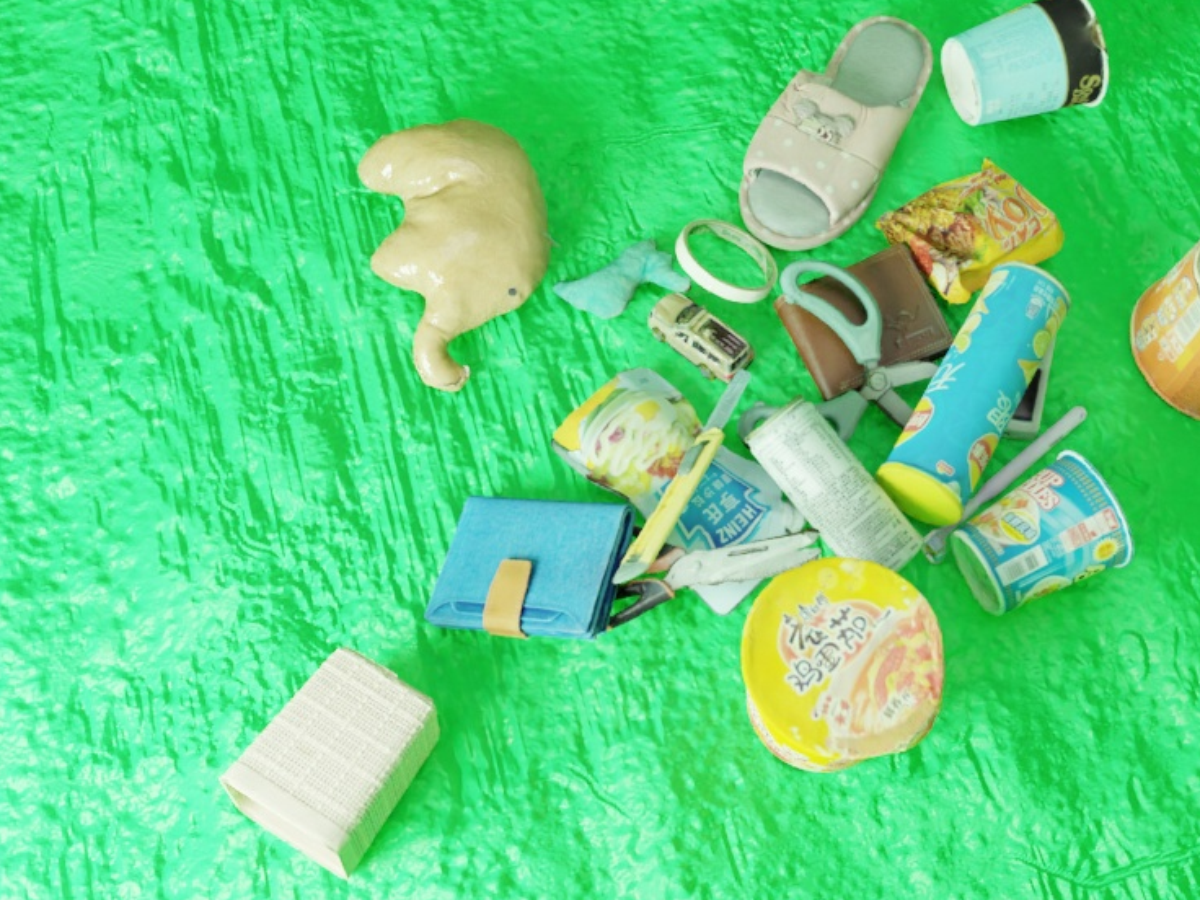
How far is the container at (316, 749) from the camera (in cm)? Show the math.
Opposite edges: (389, 670), (278, 837)
Actual size ≈ 13.0 cm
Apparent size = √((389 − 278)² + (837 − 670)²) = 201 px
Focal length ≈ 1500 px
Distance = focal length × actual size ÷ apparent size = 1500 × 13.0 ÷ 201 = 97.0 cm
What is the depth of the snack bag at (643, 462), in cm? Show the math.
Opposite edges: (583, 403), (759, 582)
Actual size ≈ 18.8 cm
Apparent size = √((759 − 583)² + (582 − 403)²) = 251 px
Distance = focal length × actual size ÷ apparent size = 1500 × 18.8 ÷ 251 = 112.4 cm
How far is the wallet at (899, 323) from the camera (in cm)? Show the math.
Opposite edges: (796, 350), (935, 297)
Actual size ≈ 12.0 cm
Apparent size = √((935 − 796)² + (350 − 297)²) = 149 px
Distance = focal length × actual size ÷ apparent size = 1500 × 12.0 ÷ 149 = 120.8 cm
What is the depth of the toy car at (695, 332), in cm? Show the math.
Opposite edges: (657, 301), (744, 369)
Actual size ≈ 8.7 cm
Apparent size = √((744 − 657)² + (369 − 301)²) = 110 px
Distance = focal length × actual size ÷ apparent size = 1500 × 8.7 ÷ 110 = 118.6 cm
